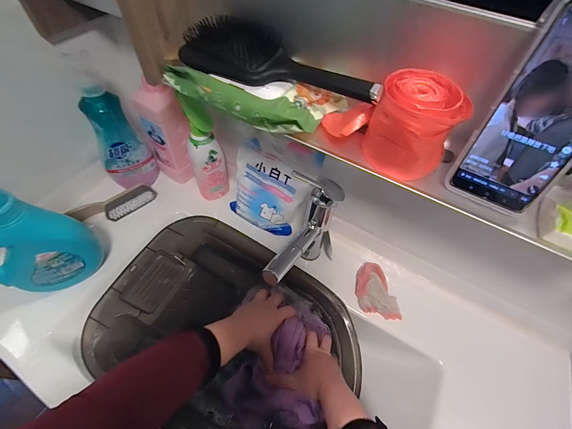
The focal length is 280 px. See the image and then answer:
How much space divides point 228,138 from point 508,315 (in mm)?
644

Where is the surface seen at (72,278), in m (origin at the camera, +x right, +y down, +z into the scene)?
(-0.389, 0.117, 0.510)

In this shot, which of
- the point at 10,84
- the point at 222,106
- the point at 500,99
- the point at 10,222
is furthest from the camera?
the point at 10,84

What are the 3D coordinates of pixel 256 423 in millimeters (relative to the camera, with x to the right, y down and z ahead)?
(-51, 359, 481)

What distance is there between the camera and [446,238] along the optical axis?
569 mm

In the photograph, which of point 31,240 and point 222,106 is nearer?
point 222,106

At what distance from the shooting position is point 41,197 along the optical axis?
58.5 centimetres

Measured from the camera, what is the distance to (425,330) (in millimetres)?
564

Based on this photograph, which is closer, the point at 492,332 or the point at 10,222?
the point at 10,222

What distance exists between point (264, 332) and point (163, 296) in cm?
21.1

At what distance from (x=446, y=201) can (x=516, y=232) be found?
0.068 m

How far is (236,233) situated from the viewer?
0.606m

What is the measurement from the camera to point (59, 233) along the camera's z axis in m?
0.436

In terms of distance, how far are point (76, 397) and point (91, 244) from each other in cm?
29.6

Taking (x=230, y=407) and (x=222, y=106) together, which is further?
(x=230, y=407)

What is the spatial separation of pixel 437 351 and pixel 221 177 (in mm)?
564

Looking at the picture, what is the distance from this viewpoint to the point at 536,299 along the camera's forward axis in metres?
0.472

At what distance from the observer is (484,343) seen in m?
0.526

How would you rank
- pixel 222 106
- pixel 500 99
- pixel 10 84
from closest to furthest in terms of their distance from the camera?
1. pixel 500 99
2. pixel 222 106
3. pixel 10 84

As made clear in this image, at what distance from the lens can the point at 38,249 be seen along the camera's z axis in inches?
16.86

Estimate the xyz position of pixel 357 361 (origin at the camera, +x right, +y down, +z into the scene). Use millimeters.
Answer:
(129, 265, 505)

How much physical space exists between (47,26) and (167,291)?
1.625 ft

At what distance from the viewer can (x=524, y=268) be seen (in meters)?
0.457
